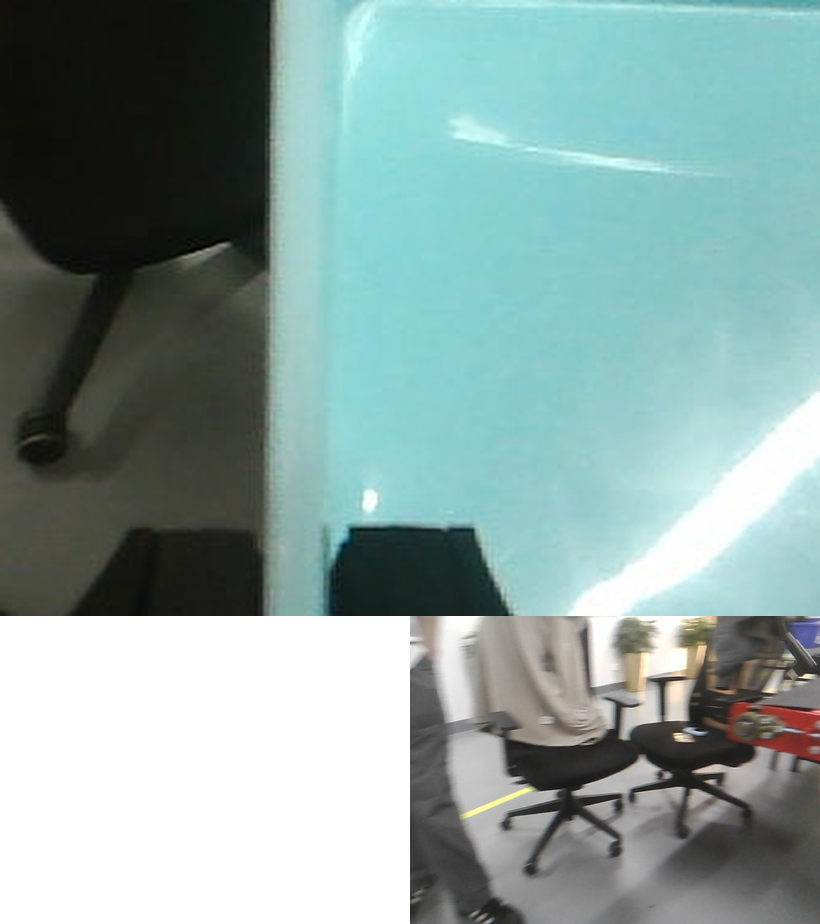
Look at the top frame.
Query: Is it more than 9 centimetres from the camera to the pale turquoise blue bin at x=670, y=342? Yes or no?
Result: Yes
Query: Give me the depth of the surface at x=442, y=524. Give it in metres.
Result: About 0.205 metres
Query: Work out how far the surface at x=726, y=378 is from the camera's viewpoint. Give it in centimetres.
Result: About 21.9 centimetres
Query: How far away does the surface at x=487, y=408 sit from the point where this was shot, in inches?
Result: About 8.5 inches
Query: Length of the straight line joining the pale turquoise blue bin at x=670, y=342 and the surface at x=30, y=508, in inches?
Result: About 48.5 inches
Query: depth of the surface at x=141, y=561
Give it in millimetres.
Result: About 102 millimetres
